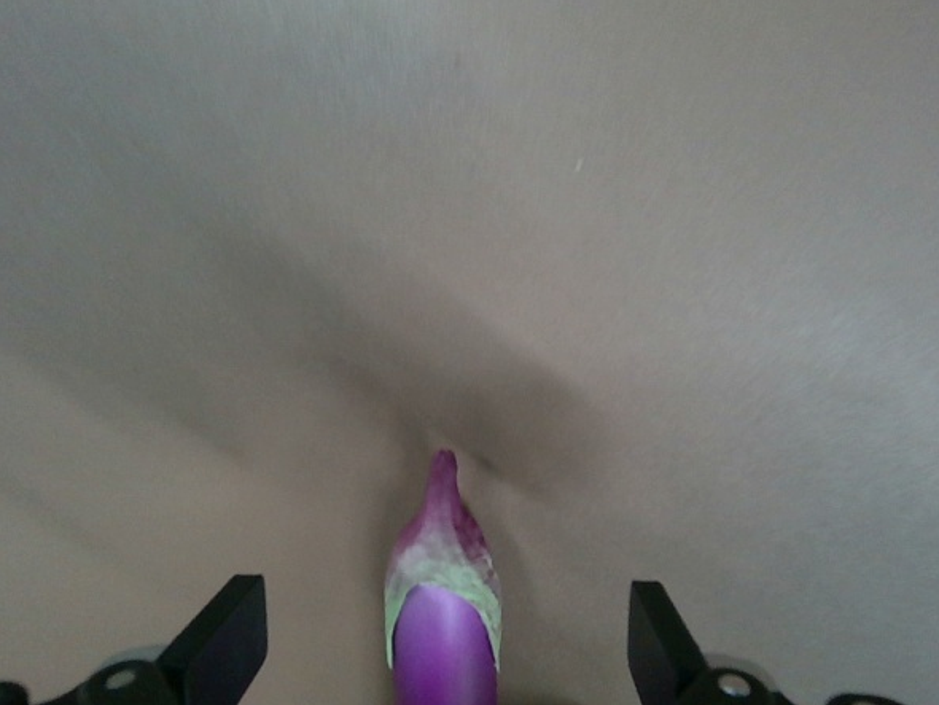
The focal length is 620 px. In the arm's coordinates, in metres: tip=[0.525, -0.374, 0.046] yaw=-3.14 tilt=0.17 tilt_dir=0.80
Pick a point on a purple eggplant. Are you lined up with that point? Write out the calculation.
Purple eggplant: pixel (444, 646)
Where the gripper would land: (460, 577)
Error right in the image ≈ -0.005 m
Error up in the image ≈ -0.020 m
Image right, in the arm's axes = (cos(yaw), sin(yaw)) = (cos(-3.14), sin(-3.14)) = (-1.000, -0.002)
Image up, in the arm's axes = (-sin(yaw), cos(yaw)) = (0.002, -1.000)
Move = error right · image right + error up · image up = -0.005 · (-1.000, -0.002) + (-0.020) · (0.002, -1.000) = (0.005, 0.020) m
New position = tip + move = (0.525, -0.374) + (0.005, 0.020) = (0.530, -0.354) m
Length of the move = √(0.005² + 0.020²) = 0.021 m
Lined up (within 0.02 m)? 0.021 ≥ 0.02, so no
